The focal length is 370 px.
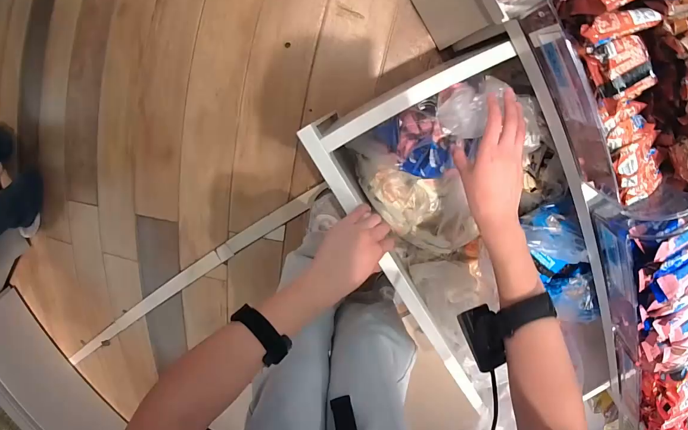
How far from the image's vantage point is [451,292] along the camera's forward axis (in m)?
0.644

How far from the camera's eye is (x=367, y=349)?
502mm

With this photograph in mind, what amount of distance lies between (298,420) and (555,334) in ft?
1.108

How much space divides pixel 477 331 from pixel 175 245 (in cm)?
88.4

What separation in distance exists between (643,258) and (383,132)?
37.4 cm

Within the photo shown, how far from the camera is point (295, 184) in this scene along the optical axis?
0.893 meters

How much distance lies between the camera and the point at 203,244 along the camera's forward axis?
956mm

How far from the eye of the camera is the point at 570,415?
227mm

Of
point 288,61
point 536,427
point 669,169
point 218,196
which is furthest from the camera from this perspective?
point 218,196

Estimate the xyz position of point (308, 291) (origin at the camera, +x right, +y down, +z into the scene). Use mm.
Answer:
(-42, 86, 410)

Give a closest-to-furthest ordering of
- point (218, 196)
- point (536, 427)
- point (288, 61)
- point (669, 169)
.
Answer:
point (536, 427) < point (669, 169) < point (288, 61) < point (218, 196)

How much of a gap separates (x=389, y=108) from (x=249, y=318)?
0.927ft

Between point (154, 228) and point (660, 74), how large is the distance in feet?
3.693

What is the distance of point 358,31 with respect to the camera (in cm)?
76.0

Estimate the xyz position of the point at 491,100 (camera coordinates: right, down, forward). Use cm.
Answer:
(16.1, -13.2, 37.4)

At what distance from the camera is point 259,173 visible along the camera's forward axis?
34.76 inches

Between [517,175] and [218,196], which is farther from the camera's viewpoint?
[218,196]

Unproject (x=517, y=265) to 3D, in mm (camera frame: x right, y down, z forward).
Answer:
(164, 46, 317)

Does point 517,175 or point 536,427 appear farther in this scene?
point 517,175

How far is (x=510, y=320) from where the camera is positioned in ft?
1.000

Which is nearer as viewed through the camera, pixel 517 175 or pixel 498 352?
pixel 498 352

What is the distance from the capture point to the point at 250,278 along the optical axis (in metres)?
0.971

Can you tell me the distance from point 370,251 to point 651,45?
0.393 metres
